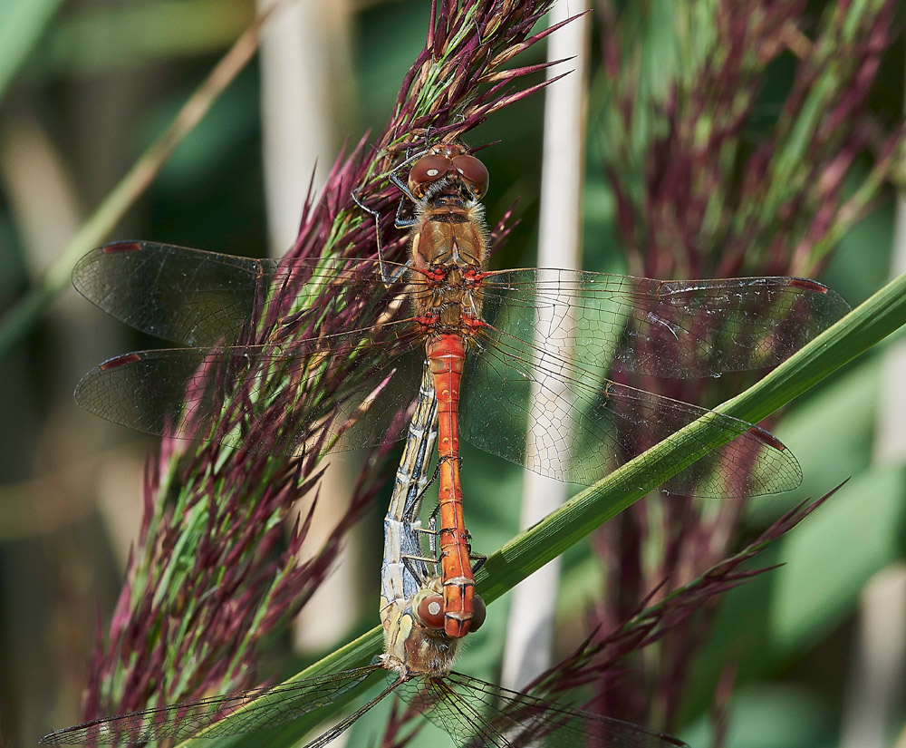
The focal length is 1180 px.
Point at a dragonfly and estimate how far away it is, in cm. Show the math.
Pixel: (454, 344)
Opposite edges: (79, 289), (840, 316)
Size in the image = √((840 − 79)² + (316 − 289)²) = 761 px
Physical size ≈ 5.8 cm
Depth = focal length × physical size ÷ size in the image = 1180 × 5.8 ÷ 761 = 9.0 cm
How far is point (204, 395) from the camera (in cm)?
8.3
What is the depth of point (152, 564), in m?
0.083
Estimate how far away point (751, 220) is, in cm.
10.0
